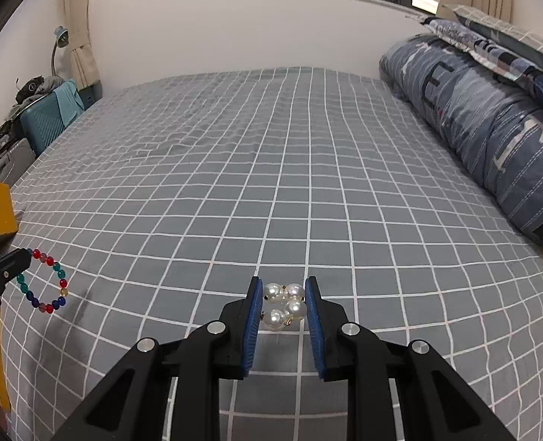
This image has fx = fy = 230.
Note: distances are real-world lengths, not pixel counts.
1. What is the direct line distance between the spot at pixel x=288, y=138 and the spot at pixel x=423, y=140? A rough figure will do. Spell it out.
three hundred seventy-five millimetres
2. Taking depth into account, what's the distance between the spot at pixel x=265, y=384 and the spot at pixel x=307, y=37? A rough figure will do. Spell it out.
one thousand forty-five millimetres
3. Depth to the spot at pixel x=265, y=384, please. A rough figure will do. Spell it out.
one hundred forty-seven millimetres
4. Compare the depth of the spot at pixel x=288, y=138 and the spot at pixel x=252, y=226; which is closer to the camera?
the spot at pixel x=252, y=226
